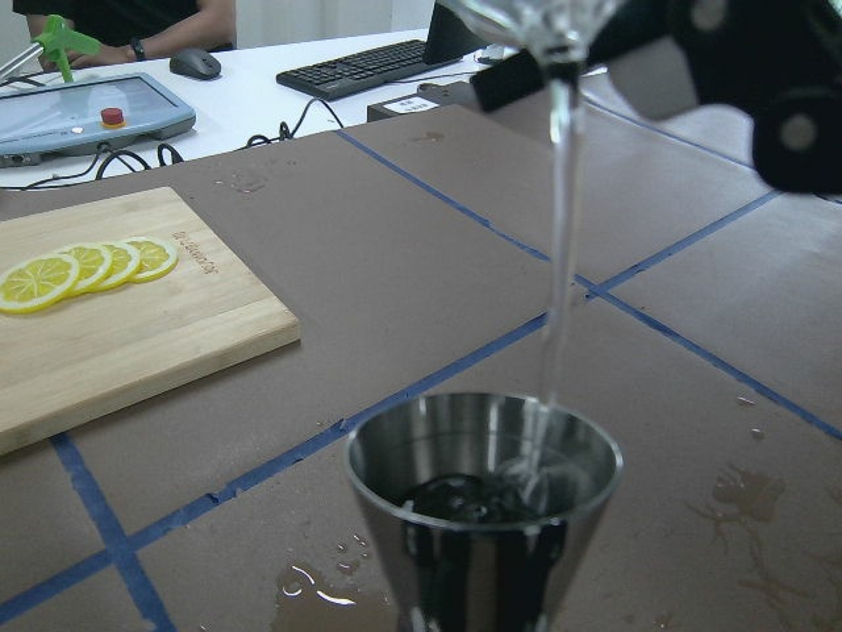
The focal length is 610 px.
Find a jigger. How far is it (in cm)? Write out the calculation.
Location: (483, 572)
Edges: (363, 512), (601, 512)
Apparent span = 601 − 363 = 238 px
Physical span ≈ 5.2 cm
Distance from the camera = focal length × physical span ÷ apparent span = 610 × 5.2 ÷ 238 = 13.3 cm
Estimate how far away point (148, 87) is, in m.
1.00
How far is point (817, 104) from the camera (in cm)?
8.5
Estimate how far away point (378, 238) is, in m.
0.56
